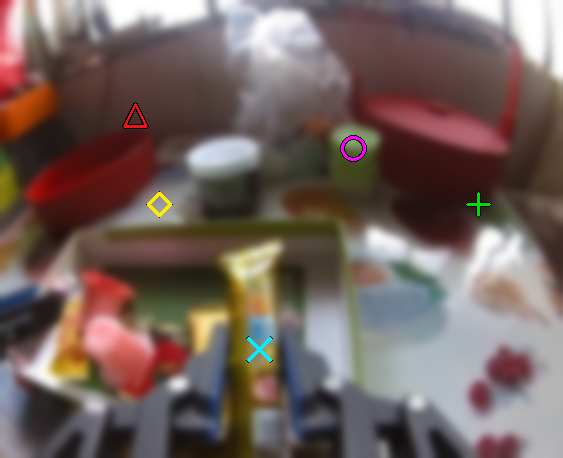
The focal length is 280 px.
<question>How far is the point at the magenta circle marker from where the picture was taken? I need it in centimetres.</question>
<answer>25.2 centimetres</answer>
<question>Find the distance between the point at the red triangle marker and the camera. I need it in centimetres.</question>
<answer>48.1 centimetres</answer>
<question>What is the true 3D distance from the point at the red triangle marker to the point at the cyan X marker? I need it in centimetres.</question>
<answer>55.8 centimetres</answer>
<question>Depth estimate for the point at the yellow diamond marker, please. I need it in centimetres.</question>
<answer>30.1 centimetres</answer>
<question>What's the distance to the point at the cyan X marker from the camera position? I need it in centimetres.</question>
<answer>10.1 centimetres</answer>
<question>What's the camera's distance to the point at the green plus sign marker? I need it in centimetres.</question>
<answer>27.2 centimetres</answer>
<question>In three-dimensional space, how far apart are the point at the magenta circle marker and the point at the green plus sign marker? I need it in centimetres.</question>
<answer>17.7 centimetres</answer>
